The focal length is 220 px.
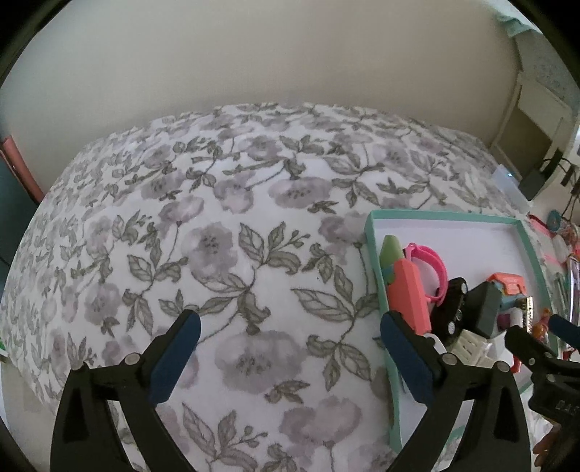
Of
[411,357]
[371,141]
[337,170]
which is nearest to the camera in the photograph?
[411,357]

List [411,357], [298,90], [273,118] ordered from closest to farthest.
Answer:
[411,357] < [273,118] < [298,90]

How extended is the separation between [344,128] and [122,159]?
1.534 ft

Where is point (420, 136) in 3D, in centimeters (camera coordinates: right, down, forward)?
(26.8, -23.0, 35.3)

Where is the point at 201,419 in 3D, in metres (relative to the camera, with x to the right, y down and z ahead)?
(-0.077, 0.149, 0.142)

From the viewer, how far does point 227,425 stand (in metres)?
0.141

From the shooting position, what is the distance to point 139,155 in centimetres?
35.7

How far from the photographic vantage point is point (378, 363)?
0.545ft

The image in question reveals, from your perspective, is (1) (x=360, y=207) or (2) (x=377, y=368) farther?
(1) (x=360, y=207)

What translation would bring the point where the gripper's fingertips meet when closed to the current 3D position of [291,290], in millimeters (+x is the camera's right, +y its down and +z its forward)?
(3, 3, 75)

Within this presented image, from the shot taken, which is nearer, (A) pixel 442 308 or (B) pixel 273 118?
(A) pixel 442 308

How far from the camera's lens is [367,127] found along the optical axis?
35.8cm

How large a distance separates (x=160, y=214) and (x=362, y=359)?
0.293 metres

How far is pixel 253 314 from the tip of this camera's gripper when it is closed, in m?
0.076

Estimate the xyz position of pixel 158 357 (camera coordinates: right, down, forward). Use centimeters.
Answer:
(-5.0, 4.1, 6.7)

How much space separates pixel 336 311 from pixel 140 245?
0.243 metres

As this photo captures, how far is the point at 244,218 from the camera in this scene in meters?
0.251

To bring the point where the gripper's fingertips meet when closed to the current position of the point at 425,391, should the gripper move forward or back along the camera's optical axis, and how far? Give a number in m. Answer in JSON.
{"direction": "back", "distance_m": 0.072}

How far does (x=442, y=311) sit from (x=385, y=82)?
0.493 meters

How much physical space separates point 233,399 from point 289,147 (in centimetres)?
33.3

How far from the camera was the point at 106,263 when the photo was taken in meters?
0.225

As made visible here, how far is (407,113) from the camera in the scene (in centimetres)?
41.9

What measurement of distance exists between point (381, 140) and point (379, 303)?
294mm

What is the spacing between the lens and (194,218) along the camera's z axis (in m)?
0.255

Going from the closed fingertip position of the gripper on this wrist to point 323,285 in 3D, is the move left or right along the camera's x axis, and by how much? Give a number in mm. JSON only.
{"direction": "right", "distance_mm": 33}

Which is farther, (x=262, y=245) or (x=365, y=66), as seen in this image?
(x=365, y=66)

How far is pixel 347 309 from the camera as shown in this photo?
7.64 inches
